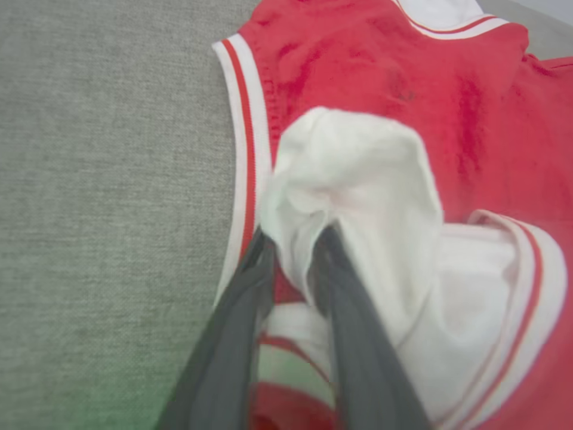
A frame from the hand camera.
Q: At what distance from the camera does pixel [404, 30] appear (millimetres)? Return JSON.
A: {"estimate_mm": 159}
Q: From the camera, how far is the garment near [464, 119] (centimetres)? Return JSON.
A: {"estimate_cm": 14.9}
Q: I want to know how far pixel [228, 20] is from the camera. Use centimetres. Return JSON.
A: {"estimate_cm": 15.4}
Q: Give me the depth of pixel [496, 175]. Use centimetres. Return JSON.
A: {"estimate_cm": 14.0}
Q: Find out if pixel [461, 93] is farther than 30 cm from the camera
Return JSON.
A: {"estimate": false}
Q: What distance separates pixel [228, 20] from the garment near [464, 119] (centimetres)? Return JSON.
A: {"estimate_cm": 13.9}
